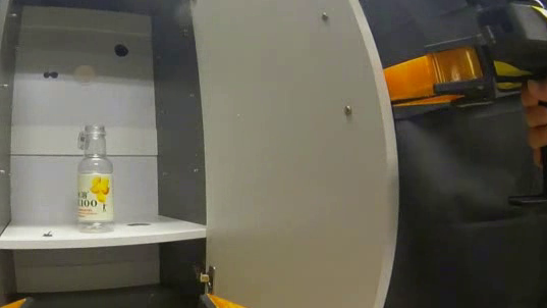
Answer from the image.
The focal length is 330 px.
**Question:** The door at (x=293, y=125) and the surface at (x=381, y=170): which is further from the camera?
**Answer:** door at (x=293, y=125)

